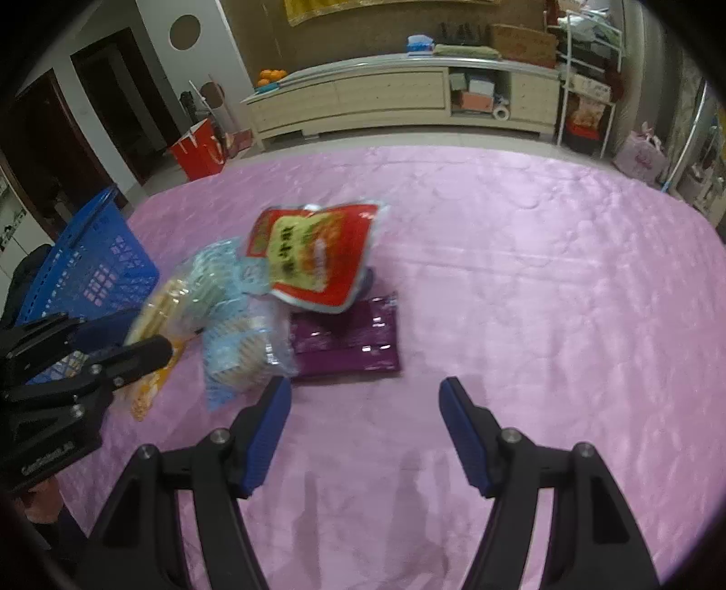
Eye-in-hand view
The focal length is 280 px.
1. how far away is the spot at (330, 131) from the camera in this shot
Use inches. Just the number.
51.3
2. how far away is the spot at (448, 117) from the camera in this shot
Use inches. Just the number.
42.4
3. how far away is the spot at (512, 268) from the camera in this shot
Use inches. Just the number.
7.1
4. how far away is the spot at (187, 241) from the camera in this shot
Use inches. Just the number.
11.2
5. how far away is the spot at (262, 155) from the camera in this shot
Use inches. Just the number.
53.2
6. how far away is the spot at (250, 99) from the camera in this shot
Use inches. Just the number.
42.8
